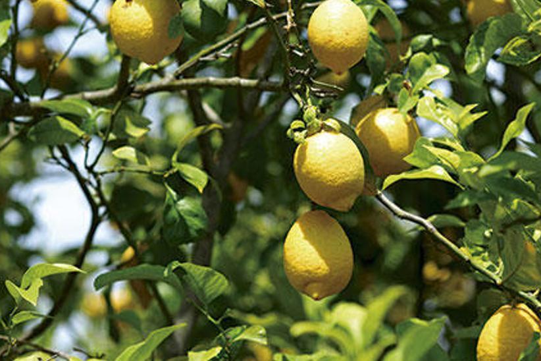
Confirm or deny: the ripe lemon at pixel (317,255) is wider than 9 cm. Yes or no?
no
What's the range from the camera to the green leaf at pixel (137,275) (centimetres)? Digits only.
141
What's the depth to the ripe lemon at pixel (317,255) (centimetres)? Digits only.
132
